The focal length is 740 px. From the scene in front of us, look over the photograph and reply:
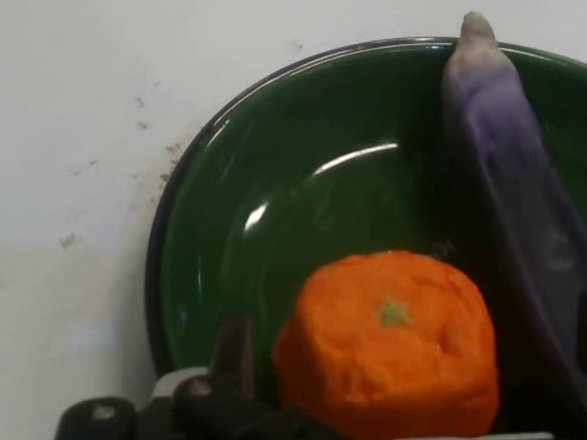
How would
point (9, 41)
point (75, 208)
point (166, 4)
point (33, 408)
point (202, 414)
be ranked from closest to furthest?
point (202, 414) → point (33, 408) → point (75, 208) → point (9, 41) → point (166, 4)

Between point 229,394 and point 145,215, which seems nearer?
point 229,394

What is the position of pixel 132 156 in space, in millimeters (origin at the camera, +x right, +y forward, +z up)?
(-63, 290, 25)

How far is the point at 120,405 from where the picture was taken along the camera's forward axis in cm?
12.4

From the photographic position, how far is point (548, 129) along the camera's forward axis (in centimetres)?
30.2

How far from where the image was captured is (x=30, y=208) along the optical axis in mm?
269

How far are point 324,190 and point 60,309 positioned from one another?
105 mm

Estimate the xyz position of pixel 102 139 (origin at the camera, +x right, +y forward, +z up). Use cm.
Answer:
(-7.6, 29.4, 3.2)

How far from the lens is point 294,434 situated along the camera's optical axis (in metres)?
0.113

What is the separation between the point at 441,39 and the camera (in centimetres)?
30.0

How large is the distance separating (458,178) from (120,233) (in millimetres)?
125

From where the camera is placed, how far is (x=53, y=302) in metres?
0.246

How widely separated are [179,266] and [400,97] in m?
0.124

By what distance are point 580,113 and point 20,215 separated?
21.9cm

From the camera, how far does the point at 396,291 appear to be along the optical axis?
0.204 metres

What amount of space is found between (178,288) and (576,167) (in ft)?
0.557

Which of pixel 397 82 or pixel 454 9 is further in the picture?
pixel 454 9

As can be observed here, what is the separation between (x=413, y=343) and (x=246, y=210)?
9.3 centimetres

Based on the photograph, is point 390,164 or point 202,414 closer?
point 202,414

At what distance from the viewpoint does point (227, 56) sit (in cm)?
33.4

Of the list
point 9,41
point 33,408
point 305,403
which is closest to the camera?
point 305,403

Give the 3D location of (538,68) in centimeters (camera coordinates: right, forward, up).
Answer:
(9.8, 30.0, 6.1)

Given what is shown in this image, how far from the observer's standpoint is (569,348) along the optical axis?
0.697 feet
